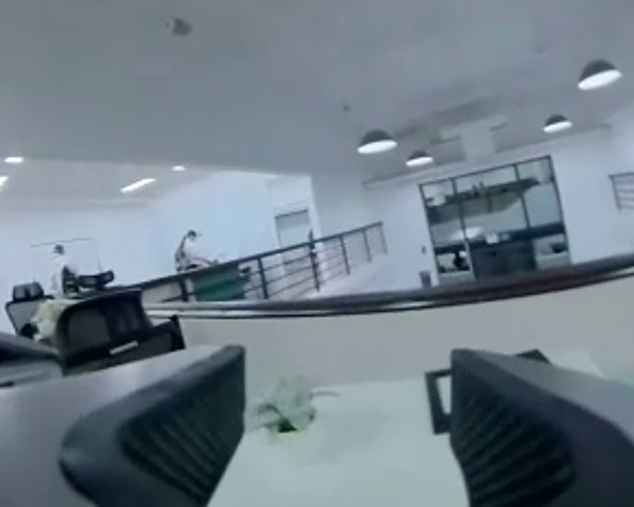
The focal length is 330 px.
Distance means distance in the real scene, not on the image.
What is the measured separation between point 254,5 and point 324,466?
3589 mm

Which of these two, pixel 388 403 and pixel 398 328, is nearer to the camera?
pixel 388 403

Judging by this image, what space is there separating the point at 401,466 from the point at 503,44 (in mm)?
5155

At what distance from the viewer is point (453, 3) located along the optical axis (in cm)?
281.1

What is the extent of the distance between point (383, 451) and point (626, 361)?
2.430ft

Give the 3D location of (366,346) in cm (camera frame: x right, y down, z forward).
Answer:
(13.7, 26.7, 94.3)

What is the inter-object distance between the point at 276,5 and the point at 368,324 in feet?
10.655

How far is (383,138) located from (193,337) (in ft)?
11.923

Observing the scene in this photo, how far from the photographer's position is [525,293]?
72.3 centimetres

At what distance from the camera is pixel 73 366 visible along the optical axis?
0.859 metres

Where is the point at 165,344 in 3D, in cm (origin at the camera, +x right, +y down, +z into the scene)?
(-55.2, 34.2, 118.0)

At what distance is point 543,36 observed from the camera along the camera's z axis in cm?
331.4

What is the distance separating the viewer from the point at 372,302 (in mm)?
946

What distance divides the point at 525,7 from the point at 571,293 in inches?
164.60

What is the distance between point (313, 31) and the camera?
3193mm

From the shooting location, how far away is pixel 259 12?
276.8 cm

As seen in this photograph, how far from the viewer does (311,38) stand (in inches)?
130.58

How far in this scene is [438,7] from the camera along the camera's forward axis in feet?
9.465

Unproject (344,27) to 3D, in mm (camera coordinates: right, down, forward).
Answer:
(276, -2552, 3167)

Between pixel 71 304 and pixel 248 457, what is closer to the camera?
pixel 248 457
